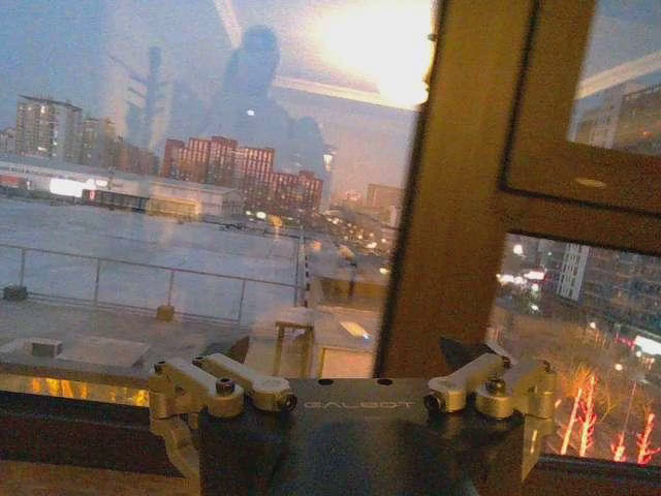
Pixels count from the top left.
Measured in 3D, the distance from the point at 73,152 to the point at 169,148 is 0.128 meters.
Measured from the camera, the point at 73,152 is 0.552 meters away.
The z-distance from the camera to the point at 327,165 is 0.603 meters.
The point at 327,165 and the point at 350,66 are 0.145 meters apart.
Relative to the camera, the point at 169,148 sits at a depth of 0.568 meters.
Going straight from the point at 215,264 to the point at 279,288 covers 0.102 meters.
